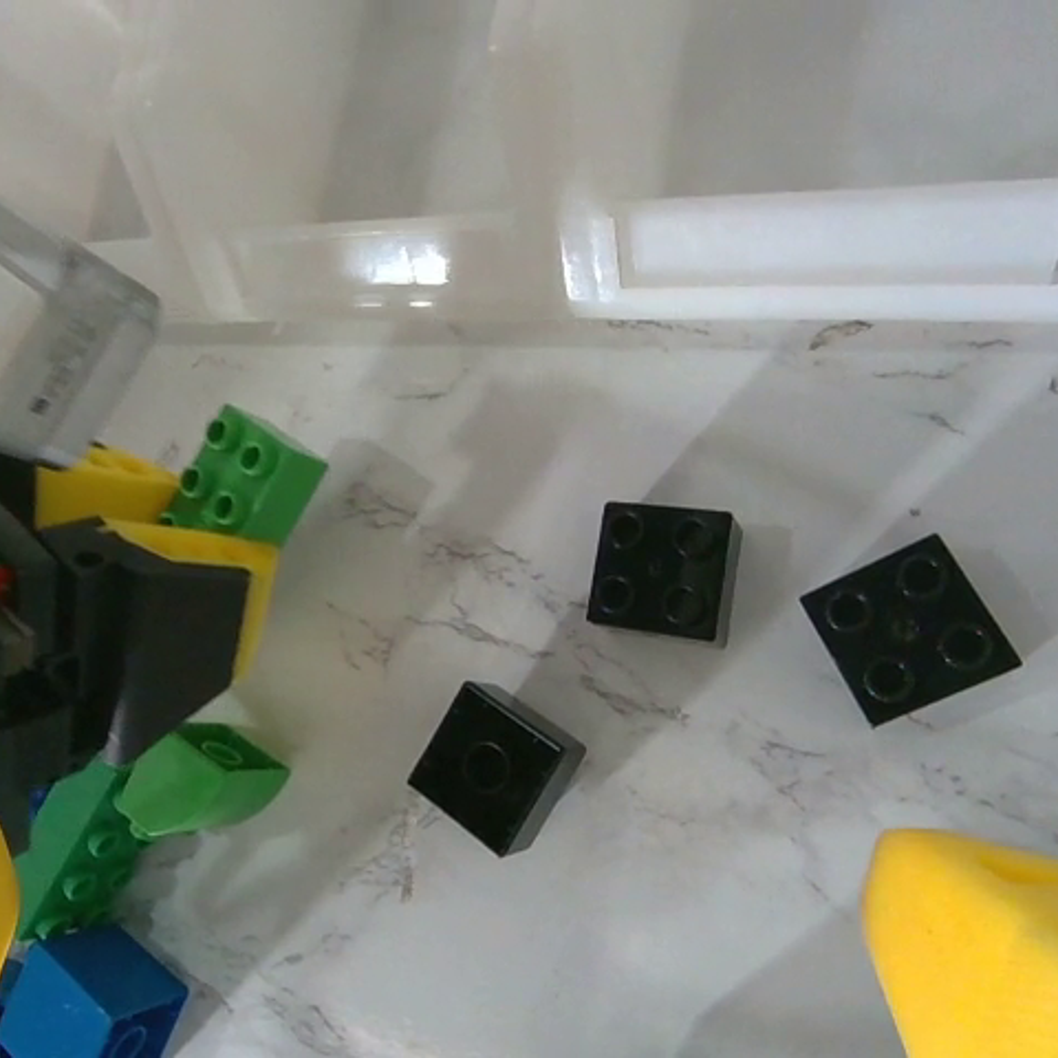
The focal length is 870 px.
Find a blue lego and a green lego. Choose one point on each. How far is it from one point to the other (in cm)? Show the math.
Blue lego: at (93, 997), depth: about 24.6 cm
Green lego: at (250, 483), depth: about 24.4 cm
Difference in the image plane: about 15.3 cm
Depth difference = 24.6 - 24.4 = 0.2 cm
Total distance = sqrt(difference in the image plane^2 + depth difference^2) = sqrt(15.3^2 + 0.2^2) = 15.3 cm
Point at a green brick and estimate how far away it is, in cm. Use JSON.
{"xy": [84, 854], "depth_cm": 26.4}
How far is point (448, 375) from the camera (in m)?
0.271
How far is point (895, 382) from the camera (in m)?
0.212
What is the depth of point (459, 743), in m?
0.220
